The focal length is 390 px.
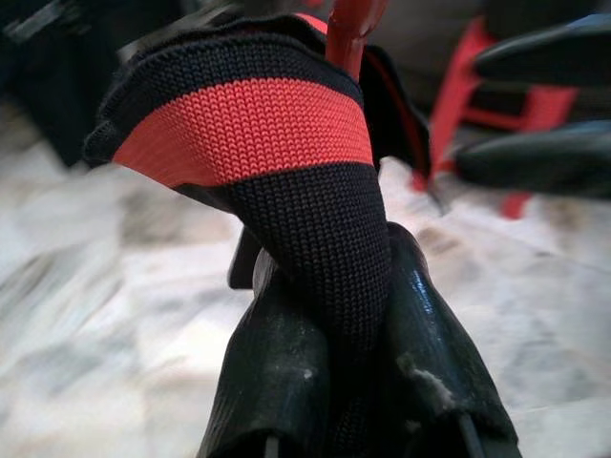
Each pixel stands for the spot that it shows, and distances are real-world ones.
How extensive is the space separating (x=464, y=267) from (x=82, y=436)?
3.206ft

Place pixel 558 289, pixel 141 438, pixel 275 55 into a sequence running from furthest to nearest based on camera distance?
pixel 558 289 > pixel 141 438 > pixel 275 55

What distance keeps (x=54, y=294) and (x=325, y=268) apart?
1.210 meters

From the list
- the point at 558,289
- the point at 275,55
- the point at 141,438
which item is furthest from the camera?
the point at 558,289

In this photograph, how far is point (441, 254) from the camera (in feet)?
3.508

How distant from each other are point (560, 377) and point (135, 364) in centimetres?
96.2

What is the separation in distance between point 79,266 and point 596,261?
56.00 inches

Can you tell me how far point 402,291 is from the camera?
62 millimetres

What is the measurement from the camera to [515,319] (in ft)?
3.050

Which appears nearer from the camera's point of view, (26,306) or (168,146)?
(168,146)

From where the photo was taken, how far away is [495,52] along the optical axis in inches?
6.35

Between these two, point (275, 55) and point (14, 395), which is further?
point (14, 395)

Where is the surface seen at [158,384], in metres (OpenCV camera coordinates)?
(-0.338, 0.346, 0.869)

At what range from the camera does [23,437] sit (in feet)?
2.687

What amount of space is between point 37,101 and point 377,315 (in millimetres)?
1150

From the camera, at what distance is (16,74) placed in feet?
2.871

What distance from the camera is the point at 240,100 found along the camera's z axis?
5.7cm

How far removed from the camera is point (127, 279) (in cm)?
106.2

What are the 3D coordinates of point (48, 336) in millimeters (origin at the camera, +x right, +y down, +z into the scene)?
(-647, 264, 959)

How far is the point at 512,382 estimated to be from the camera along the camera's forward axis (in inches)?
33.31

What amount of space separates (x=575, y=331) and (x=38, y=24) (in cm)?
137.9

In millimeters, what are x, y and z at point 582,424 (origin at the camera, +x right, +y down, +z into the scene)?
(570, 402, 801)

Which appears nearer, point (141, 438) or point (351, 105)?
point (351, 105)
